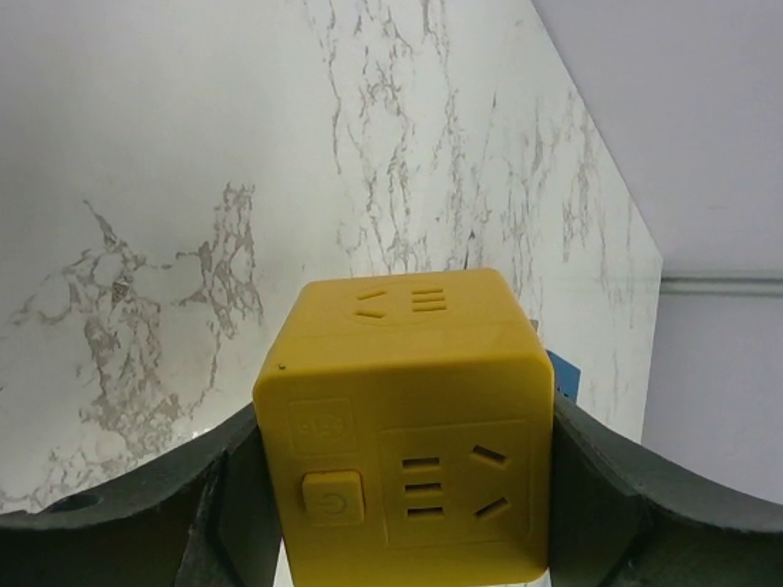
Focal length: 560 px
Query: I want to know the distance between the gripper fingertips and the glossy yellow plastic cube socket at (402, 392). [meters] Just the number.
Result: 0.042
